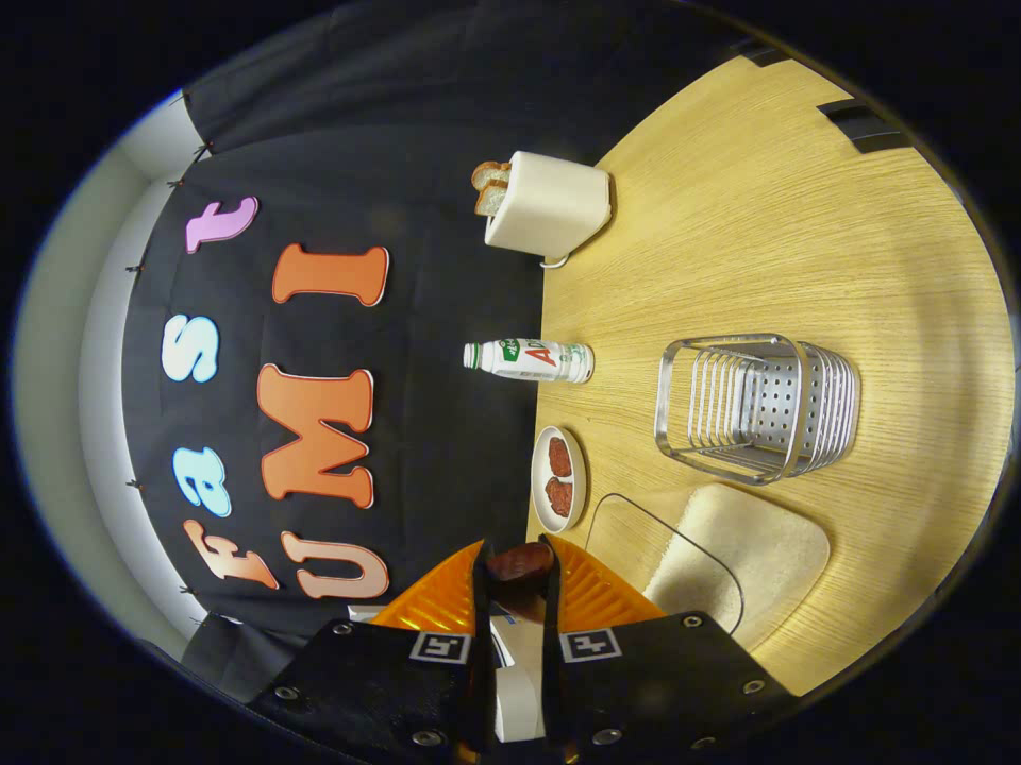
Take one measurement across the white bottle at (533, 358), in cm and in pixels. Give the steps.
True size ≈ 17.8 cm
Edges: (464, 353), (592, 364)
Apparent size = √((592 - 464)² + (364 - 353)²) = 128 px
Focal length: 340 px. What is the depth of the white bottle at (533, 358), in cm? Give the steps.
Distance from the camera = focal length · true size / apparent size = 340 · 17.8 / 128 = 47.3 cm
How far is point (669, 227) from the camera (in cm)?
29.9
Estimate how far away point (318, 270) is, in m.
0.67
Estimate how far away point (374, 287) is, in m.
0.71
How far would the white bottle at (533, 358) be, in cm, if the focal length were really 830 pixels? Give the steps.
Distance from the camera = focal length · true size / apparent size = 830 · 17.8 / 128 = 115.4 cm
